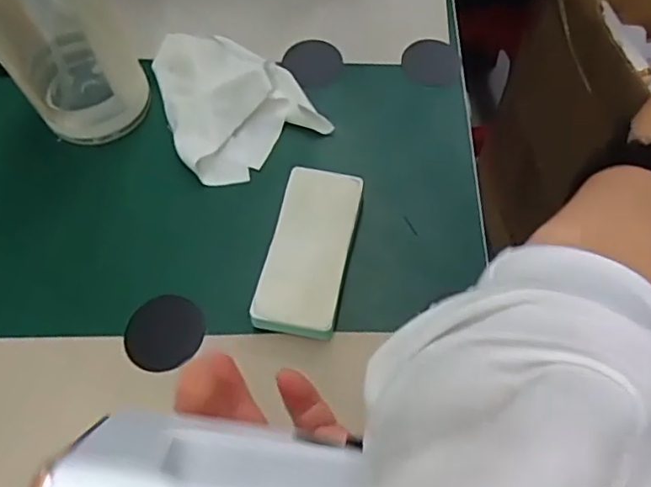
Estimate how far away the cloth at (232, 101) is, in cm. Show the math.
Endpoints: (165, 37), (249, 180)
Physical size: about 10.0 cm
Apparent size = sqrt((249 - 165)^2 + (180 - 37)^2) = 166 px
Focal length: about 590 px
Depth = focal length * physical size / apparent size = 590 * 10.0 / 166 = 35.5 cm
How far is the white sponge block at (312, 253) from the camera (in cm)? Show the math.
Endpoints: (323, 170), (287, 334)
Physical size: about 8.7 cm
Apparent size = sqrt((323 - 287)^2 + (334 - 170)^2) = 168 px
Depth = focal length * physical size / apparent size = 590 * 8.7 / 168 = 30.6 cm
